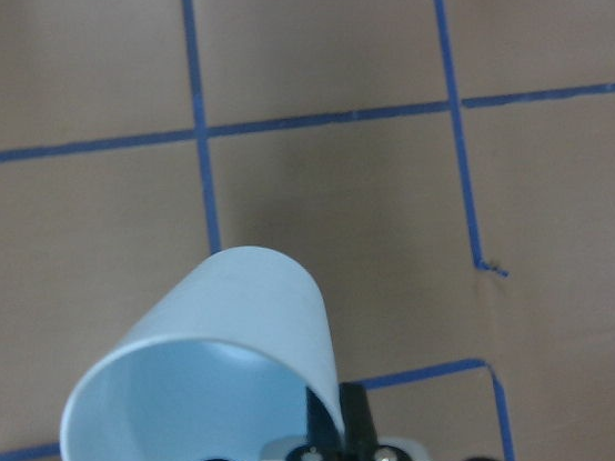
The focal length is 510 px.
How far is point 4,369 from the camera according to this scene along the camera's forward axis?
16.40 inches

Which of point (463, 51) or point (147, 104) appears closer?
point (147, 104)

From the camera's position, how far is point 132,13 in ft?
1.496

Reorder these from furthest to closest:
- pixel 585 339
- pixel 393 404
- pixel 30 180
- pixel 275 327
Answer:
pixel 585 339 → pixel 393 404 → pixel 30 180 → pixel 275 327

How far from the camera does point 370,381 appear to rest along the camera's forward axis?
1.511 feet

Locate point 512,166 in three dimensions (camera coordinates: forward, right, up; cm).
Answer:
(49.9, 19.8, 6.2)

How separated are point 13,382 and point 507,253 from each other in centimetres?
44.8

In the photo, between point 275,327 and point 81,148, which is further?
point 81,148

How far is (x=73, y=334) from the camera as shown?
427 millimetres

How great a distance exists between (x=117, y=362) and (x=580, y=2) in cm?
57.0

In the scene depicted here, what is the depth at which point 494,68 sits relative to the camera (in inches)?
19.90

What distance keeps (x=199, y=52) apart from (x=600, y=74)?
39.8cm

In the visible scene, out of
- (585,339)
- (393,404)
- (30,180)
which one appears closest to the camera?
(30,180)

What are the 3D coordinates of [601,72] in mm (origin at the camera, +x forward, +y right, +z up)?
(523, 297, 160)

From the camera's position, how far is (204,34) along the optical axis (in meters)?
0.465

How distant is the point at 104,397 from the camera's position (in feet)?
0.481

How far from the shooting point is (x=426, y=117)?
49.1cm

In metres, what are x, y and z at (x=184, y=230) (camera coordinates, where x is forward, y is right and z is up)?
(0.448, -0.107, 0.000)

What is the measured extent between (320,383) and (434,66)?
0.429 meters

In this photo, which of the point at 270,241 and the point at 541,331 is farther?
the point at 541,331

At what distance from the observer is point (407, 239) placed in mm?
477

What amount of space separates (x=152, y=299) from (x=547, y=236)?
372mm

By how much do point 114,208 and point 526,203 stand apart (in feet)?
1.249
